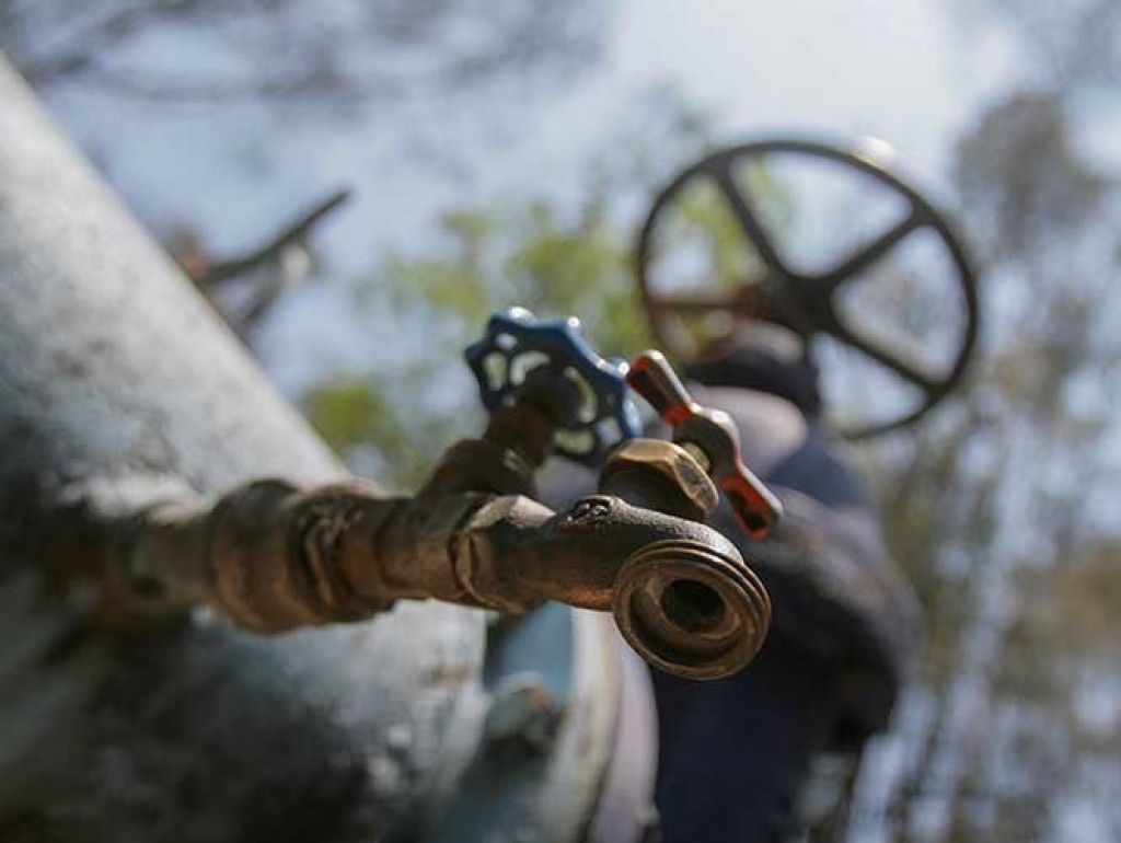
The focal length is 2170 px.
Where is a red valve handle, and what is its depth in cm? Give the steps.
Pixel: (707, 440)
Edge pixels: (638, 356), (773, 523)
Apparent span = √((773 − 638)² + (523 − 356)²) = 215 px
True span ≈ 5.9 cm
Depth = focal length × true span / apparent span = 2170 × 5.9 / 215 = 59.5 cm
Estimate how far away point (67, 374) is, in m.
0.710
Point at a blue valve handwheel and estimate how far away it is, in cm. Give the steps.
Pixel: (561, 359)
Edge pixels: (486, 327), (637, 435)
Apparent span = √((637 − 486)² + (435 − 327)²) = 186 px
True span ≈ 5.5 cm
Depth = focal length × true span / apparent span = 2170 × 5.5 / 186 = 64.2 cm
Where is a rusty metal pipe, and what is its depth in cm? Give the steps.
Pixel: (423, 558)
Edge pixels: (53, 542), (764, 592)
Apparent span = √((764 − 53)² + (592 − 542)²) = 713 px
True span ≈ 19.5 cm
Depth = focal length × true span / apparent span = 2170 × 19.5 / 713 = 59.3 cm
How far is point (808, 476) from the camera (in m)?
1.141
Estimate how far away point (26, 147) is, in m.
0.762
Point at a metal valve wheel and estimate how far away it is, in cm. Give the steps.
Pixel: (807, 287)
Edge pixels: (649, 214), (975, 334)
Apparent span = √((975 − 649)² + (334 − 214)²) = 347 px
True span ≈ 22.8 cm
Depth = focal length × true span / apparent span = 2170 × 22.8 / 347 = 142.6 cm
